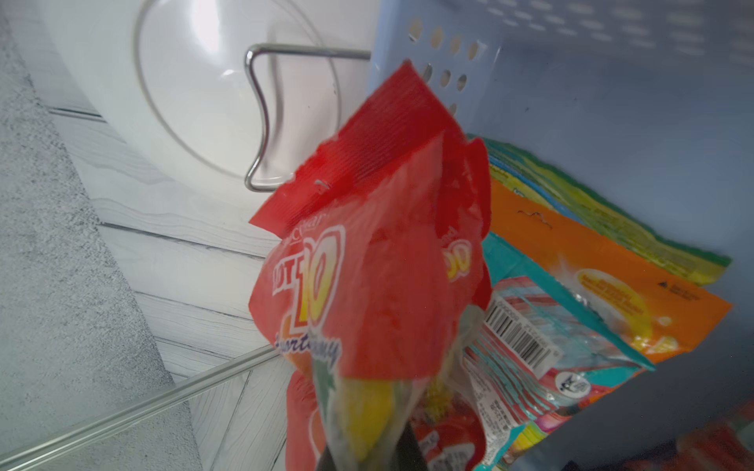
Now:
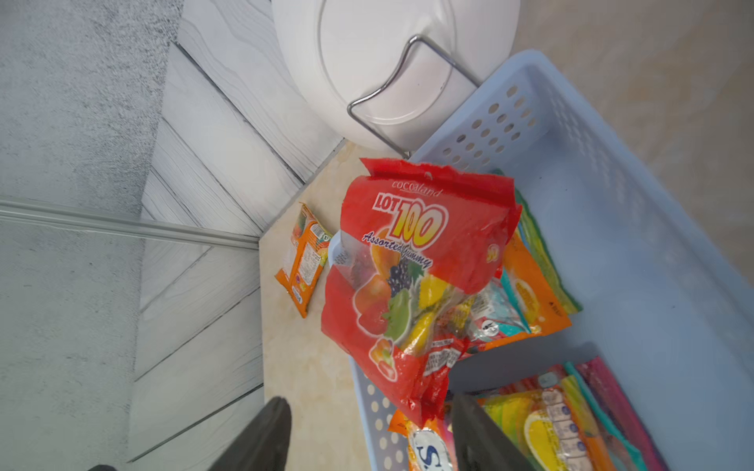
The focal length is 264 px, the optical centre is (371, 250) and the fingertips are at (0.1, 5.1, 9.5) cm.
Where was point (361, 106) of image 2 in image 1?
[264, 171]
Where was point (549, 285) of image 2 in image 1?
[640, 250]
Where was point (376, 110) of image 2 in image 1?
[286, 165]
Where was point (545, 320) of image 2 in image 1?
[673, 321]
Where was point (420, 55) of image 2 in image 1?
[286, 72]
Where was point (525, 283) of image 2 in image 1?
[597, 272]
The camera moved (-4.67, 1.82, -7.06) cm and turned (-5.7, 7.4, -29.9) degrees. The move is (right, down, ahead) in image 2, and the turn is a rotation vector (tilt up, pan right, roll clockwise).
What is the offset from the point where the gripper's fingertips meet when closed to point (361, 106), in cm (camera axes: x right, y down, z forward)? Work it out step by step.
Same point in image 1: (264, 171)
Lens distortion: small
Without the rotation = (264, 171) rotated by (5.7, -7.4, 29.9) degrees = (285, 80)
Disparity in x = 285 - 361 = -76 px
Pixels from centre = 285 - 371 = -86 px
Depth = (focal length * move right - pixels from centre * move ahead) / disparity = (264 * (-4.67) - (-86) * (-7.06)) / (-76) = (-1232.88 - 607.16) / (-76) = -1840.04 / (-76) = 24.2 cm
Right of the camera: about -0.9 cm
Down from the camera: about -12.4 cm
From the fingertips = (right, down, depth) - fingertips = (-0.9, -12.4, 24.2) - (0.1, 5.1, 9.5) = (-1.0, -17.5, 14.7) cm
If I closed now, would that point be between the fingertips? no
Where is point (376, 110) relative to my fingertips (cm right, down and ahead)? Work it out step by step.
Same point in image 1: (286, 165)
Lens distortion: small
Without the rotation = (286, 165) rotated by (5.7, -7.4, 29.9) degrees = (310, 88)
Disparity in x = 310 - 376 = -66 px
Pixels from centre = 310 - 371 = -61 px
Depth = (focal length * move right - pixels from centre * move ahead) / disparity = (264 * (-4.67) - (-61) * (-7.06)) / (-66) = (-1232.88 - 430.66) / (-66) = -1663.54 / (-66) = 25.2 cm
Right of the camera: about 0.5 cm
Down from the camera: about -12.5 cm
From the fingertips = (right, down, depth) - fingertips = (0.5, -12.5, 25.2) - (0.1, 5.1, 9.5) = (0.4, -17.6, 15.7) cm
If I closed now, would that point be between the fingertips? no
